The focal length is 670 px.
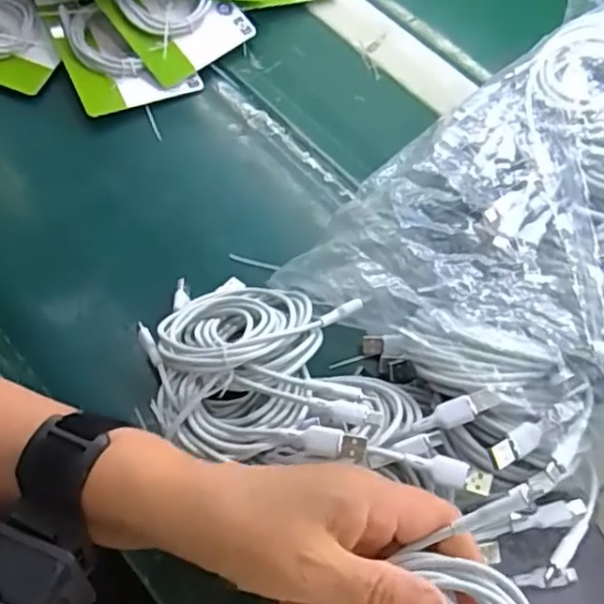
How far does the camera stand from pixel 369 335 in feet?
1.521

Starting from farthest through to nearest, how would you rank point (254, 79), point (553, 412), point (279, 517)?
point (254, 79) → point (553, 412) → point (279, 517)

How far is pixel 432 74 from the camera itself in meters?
0.608

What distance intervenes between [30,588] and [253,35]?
0.477 meters

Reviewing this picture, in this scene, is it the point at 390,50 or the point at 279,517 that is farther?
the point at 390,50

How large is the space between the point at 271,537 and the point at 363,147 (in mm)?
370

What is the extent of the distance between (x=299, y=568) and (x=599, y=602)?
237 mm

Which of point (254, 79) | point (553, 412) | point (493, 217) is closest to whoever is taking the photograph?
point (553, 412)

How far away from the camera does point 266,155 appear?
54.5 cm

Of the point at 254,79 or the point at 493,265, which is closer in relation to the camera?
the point at 493,265

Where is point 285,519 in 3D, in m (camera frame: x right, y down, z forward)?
(-0.007, 0.086, 0.263)

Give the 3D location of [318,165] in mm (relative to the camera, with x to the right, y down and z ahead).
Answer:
(12, -108, 539)

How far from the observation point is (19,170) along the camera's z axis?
1.771 ft

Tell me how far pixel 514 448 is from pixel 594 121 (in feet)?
0.715

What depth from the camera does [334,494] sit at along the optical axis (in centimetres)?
26.9

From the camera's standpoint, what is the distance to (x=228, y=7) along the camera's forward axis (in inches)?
22.82

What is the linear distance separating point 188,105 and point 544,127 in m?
0.285

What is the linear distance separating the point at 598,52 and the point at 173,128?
12.39 inches

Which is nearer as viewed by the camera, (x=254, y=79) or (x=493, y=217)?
(x=493, y=217)

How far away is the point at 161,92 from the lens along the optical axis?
56.2 cm

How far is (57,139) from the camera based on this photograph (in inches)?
21.36

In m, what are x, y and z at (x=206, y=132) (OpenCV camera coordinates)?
(-0.078, -0.137, 0.548)

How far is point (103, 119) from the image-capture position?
0.546m
